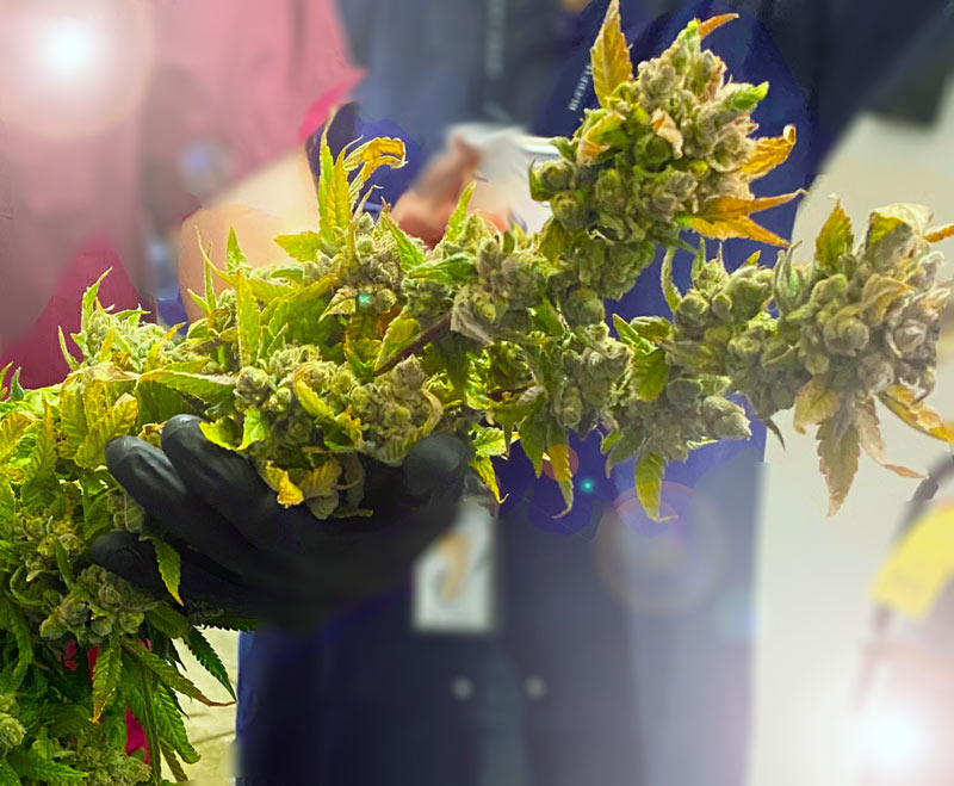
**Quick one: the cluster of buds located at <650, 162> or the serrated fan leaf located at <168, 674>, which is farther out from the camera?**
the serrated fan leaf

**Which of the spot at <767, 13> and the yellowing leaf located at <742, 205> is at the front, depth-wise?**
the yellowing leaf located at <742, 205>

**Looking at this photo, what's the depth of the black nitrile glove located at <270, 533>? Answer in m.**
0.544m

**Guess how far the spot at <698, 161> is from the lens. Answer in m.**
0.448m

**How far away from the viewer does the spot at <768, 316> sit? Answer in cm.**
47.2cm

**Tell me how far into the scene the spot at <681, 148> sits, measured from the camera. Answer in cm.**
44.3cm

